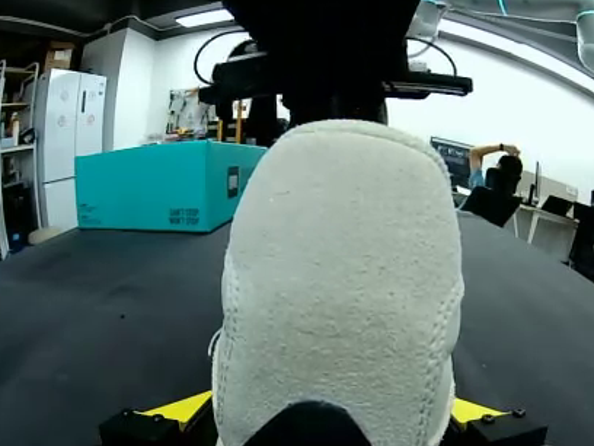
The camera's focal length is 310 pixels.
The camera is separated from point 203,298 by 251 millimetres.
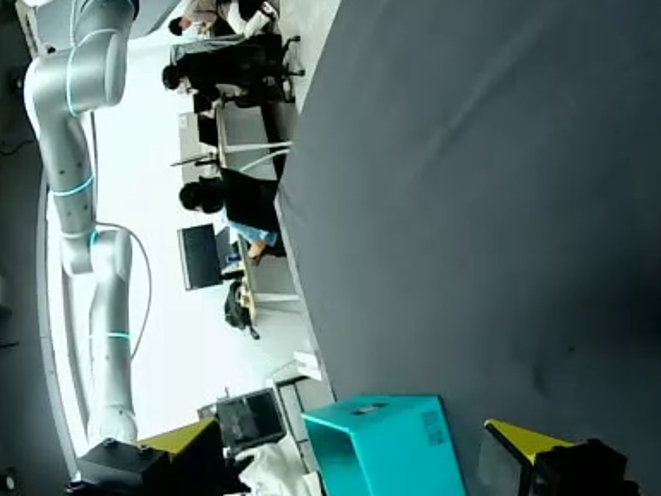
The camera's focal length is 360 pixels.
The camera is separated from point 321,330 by 960 millimetres.
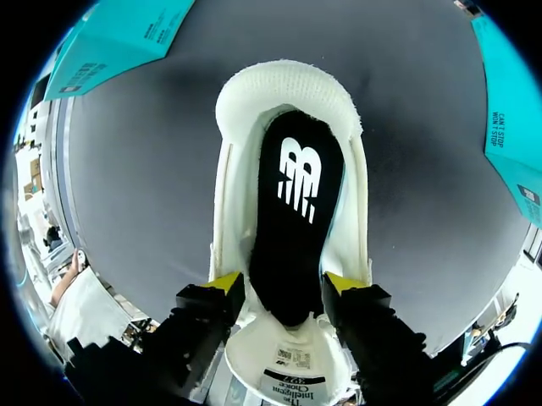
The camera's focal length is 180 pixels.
The camera is separated from point 295,167 by 118 millimetres.
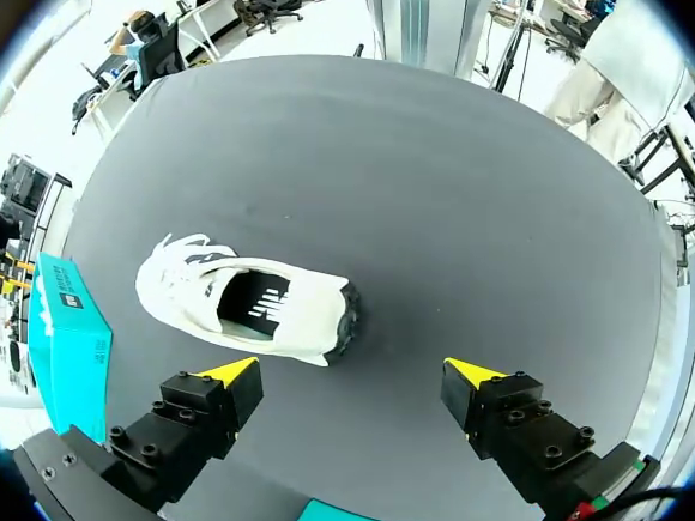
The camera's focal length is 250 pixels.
The camera is separated from point 192,271 by 197 millimetres.
